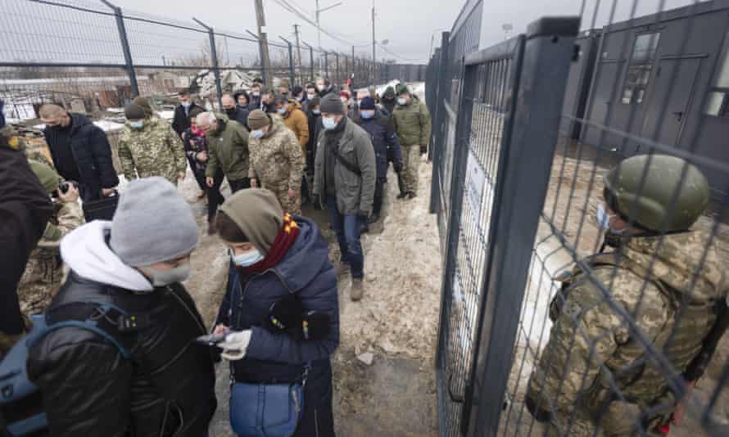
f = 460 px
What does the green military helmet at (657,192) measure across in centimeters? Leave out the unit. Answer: 25
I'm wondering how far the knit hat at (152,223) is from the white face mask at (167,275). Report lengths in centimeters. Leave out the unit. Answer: 17
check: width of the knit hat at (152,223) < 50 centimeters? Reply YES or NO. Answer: YES
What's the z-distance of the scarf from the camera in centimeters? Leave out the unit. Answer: 152
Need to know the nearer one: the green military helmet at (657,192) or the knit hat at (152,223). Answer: green military helmet
